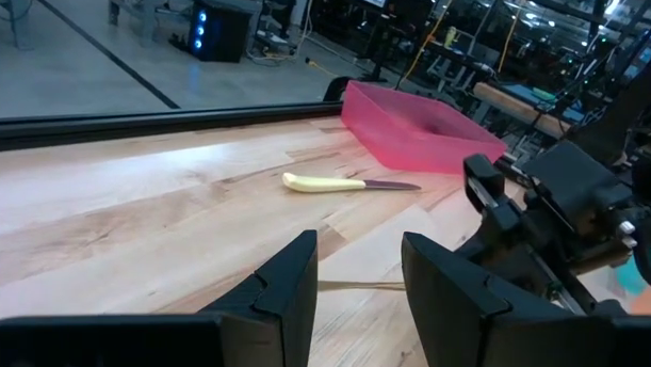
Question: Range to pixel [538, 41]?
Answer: 133.1 inches.

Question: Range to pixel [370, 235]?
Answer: 13.9 inches.

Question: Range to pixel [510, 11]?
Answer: 135.9 inches.

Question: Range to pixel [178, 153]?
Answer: 14.1 inches.

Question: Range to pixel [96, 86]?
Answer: 81.4 inches.

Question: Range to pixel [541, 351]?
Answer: 1.8 inches.

